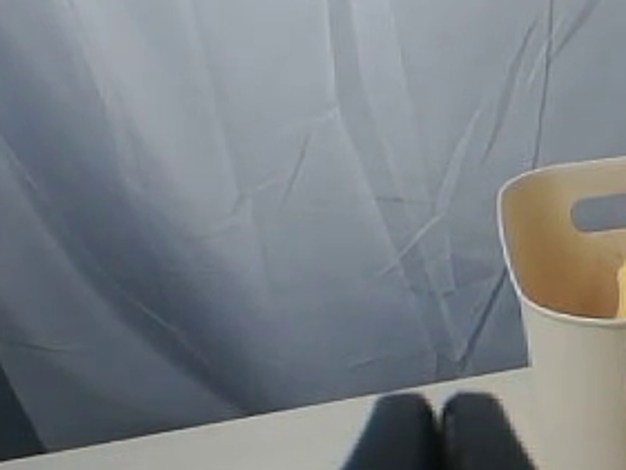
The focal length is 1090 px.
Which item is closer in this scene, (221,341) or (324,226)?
(324,226)

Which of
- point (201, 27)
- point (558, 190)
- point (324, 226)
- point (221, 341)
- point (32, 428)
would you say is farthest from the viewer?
point (32, 428)

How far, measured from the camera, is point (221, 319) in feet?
3.20

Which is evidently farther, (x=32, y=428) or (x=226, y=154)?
(x=32, y=428)

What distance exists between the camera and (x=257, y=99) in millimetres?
871

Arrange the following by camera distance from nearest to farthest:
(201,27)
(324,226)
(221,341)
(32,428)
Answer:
(201,27)
(324,226)
(221,341)
(32,428)

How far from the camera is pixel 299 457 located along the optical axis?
0.72 meters

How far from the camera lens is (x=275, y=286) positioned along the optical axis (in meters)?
0.94

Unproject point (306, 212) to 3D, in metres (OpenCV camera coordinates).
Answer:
(-0.005, -0.019, 0.910)

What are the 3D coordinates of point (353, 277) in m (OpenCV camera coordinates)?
(0.034, 0.036, 0.932)

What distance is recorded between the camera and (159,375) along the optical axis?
103.8 centimetres

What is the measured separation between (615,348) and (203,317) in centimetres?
52.1

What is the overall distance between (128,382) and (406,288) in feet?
0.92

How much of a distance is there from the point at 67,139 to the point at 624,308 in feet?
1.56

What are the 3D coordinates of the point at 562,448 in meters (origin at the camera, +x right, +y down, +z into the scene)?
(0.131, 0.113, 0.574)

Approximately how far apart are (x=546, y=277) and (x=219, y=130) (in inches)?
11.76

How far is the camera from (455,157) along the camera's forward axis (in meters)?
0.88

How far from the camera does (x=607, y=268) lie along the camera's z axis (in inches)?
29.84

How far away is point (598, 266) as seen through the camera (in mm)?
758

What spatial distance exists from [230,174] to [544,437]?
15.58 inches

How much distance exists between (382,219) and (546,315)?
14.88 inches

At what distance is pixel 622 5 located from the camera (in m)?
0.83
